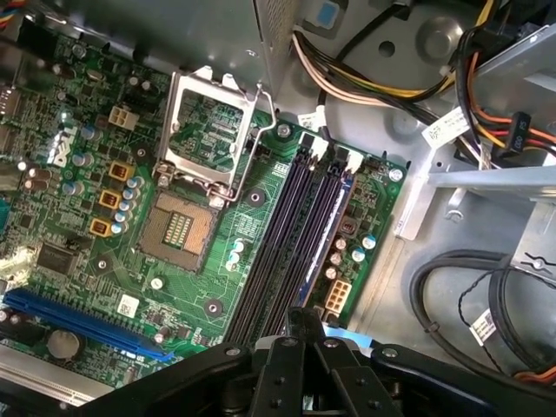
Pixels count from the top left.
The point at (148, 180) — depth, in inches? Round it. 8
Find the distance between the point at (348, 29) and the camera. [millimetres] 210
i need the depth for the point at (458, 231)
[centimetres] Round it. 22
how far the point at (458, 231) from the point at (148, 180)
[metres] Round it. 0.20
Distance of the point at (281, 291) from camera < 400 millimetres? Yes.
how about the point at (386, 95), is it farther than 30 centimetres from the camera No.
